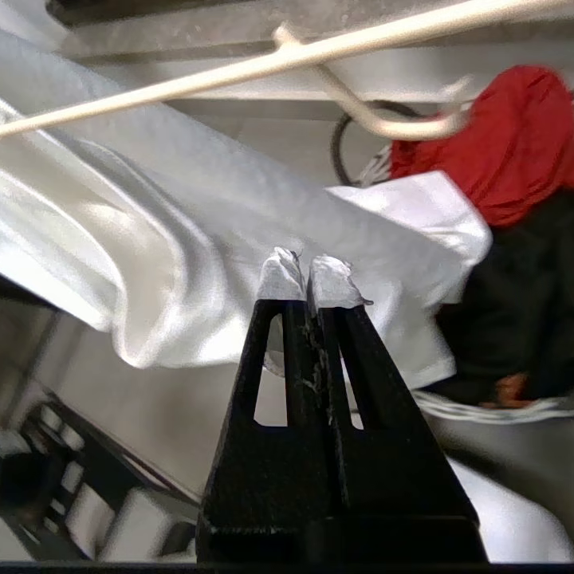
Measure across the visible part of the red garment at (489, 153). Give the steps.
True size: about 12.3 cm
Opposite edges: (470, 112), (520, 218)
Size in pixels = sqrt((520 - 470)^2 + (218 - 112)^2) = 117 px
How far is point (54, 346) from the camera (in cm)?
145.3
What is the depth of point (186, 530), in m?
0.477
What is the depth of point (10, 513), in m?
0.569
